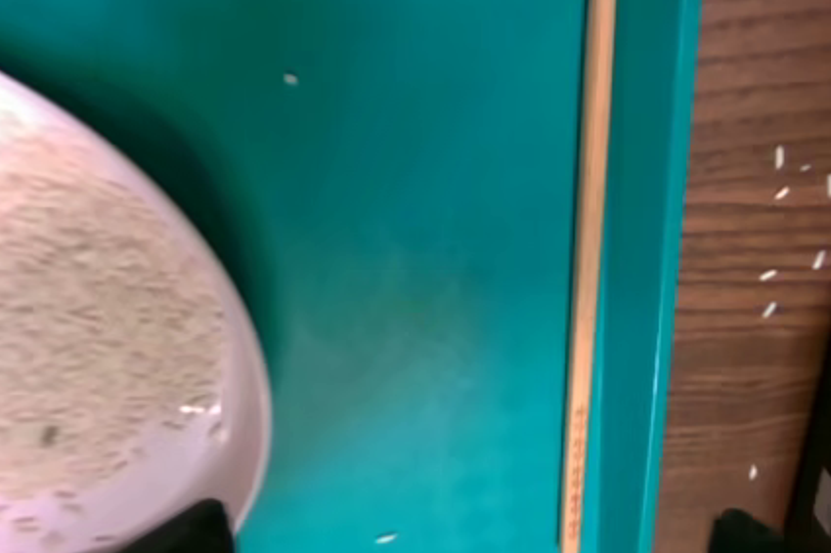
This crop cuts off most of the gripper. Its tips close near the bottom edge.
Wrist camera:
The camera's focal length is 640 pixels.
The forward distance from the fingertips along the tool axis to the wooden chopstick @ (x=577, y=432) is eleven centimetres.
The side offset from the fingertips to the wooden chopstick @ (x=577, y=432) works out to four centimetres right.
